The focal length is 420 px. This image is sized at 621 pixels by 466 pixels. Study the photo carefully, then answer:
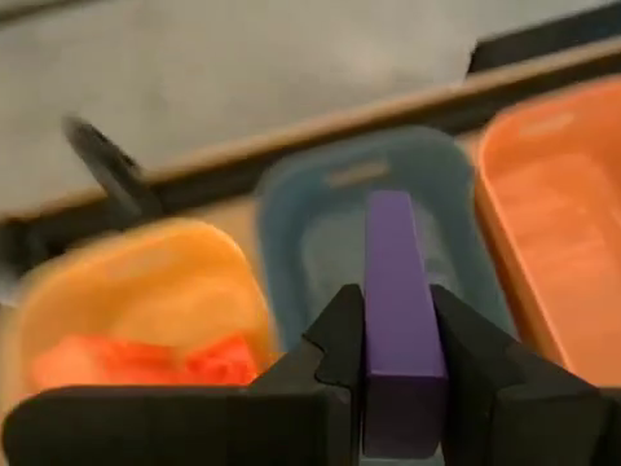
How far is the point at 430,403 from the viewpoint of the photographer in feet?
0.246

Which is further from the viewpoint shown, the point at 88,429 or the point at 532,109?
the point at 532,109

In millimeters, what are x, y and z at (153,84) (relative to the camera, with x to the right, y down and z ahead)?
(-457, -436, 1282)

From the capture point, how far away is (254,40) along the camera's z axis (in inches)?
50.57

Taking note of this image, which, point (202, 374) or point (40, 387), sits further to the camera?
point (202, 374)

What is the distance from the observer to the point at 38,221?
0.248 m

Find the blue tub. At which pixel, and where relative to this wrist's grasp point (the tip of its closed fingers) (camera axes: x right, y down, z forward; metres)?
(325, 206), offset (-0.013, -0.035, 0.131)

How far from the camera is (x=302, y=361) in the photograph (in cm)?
6.8

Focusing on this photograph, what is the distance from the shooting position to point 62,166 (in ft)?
4.064

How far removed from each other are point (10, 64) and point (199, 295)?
154.4cm

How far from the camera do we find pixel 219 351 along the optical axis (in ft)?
0.712

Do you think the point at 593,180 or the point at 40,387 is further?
the point at 593,180

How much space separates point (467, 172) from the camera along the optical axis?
20.0cm

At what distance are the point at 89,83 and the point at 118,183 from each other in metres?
1.292

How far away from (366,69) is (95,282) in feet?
3.730

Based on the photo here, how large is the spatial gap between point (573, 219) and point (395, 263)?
0.198 meters

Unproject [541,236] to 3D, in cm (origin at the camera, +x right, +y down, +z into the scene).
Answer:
(14.0, 0.2, 24.0)

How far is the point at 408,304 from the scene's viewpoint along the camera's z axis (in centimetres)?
8.9

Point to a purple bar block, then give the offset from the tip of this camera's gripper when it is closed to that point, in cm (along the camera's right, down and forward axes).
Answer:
(391, 280), offset (-0.2, -0.9, -1.0)
